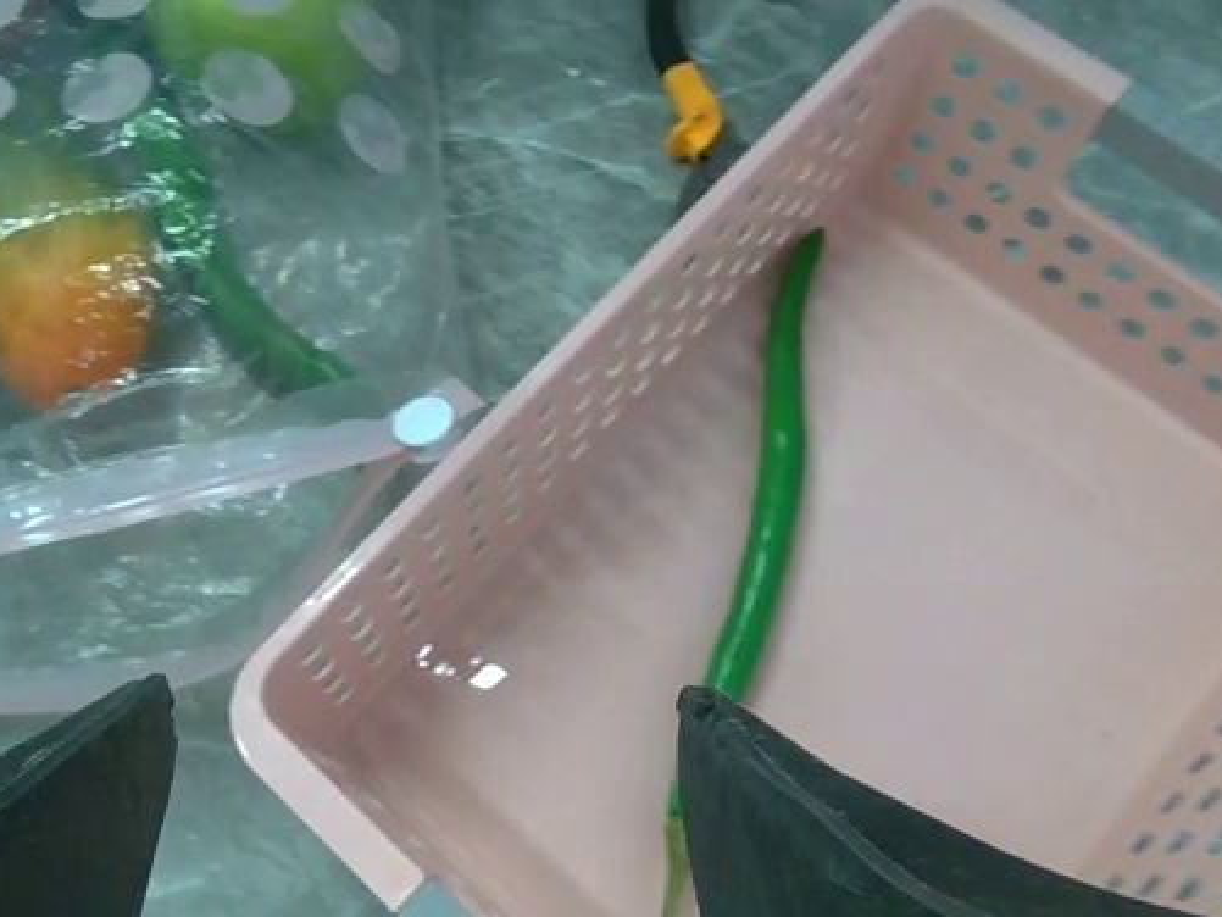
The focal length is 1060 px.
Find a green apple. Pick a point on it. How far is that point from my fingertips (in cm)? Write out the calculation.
Where the fingertips would meet: pixel (417, 713), depth ≈ 14.9 cm
Green apple: pixel (269, 54), depth ≈ 30.5 cm
Forward = object depth - fingertip depth = 30.5 - 14.9 = 15.6 cm
Right of the fingertips ≈ -4.9 cm
Down from the fingertips ≈ -17.1 cm
Total distance = √(forward² + right² + down²) = √(15.6² + (-4.9)² + (-17.1)²) = 23.7 cm
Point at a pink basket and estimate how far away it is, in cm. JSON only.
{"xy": [1125, 627], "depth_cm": 32.8}
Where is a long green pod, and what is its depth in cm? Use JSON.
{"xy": [779, 469], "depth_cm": 33.2}
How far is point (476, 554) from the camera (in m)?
0.32
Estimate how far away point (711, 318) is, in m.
0.34
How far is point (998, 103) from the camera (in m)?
0.31
